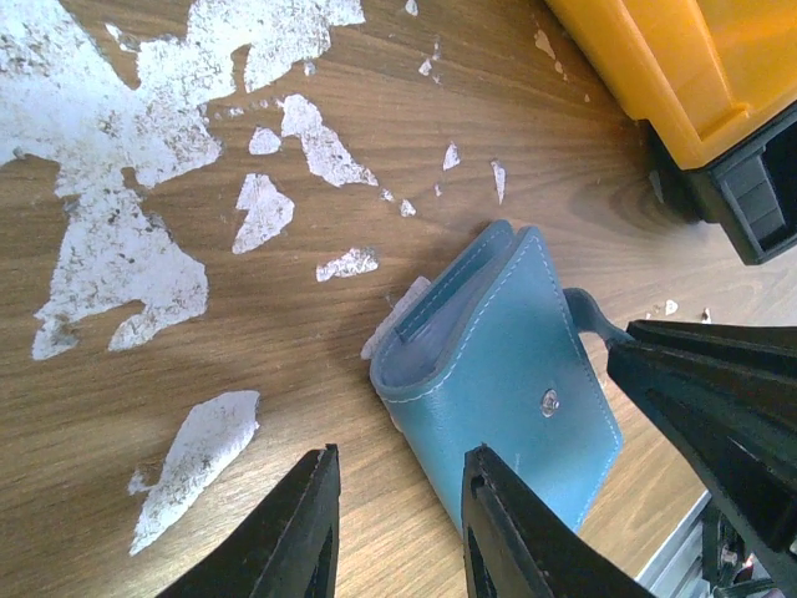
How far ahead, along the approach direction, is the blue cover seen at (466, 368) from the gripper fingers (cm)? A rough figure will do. Estimated 3 cm.
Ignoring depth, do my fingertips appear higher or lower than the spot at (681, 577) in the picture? The fingertips are higher in the picture.
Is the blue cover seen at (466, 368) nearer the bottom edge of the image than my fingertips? No.
